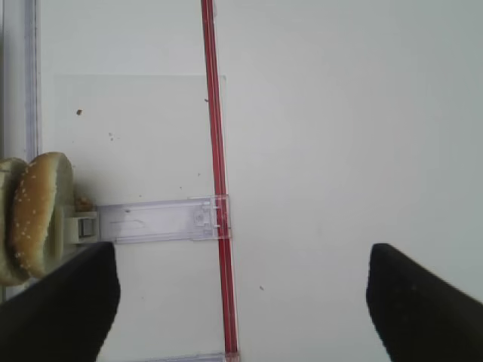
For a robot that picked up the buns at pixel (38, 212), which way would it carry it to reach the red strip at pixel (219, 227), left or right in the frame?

right

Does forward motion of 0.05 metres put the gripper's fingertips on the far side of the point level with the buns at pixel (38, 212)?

No.

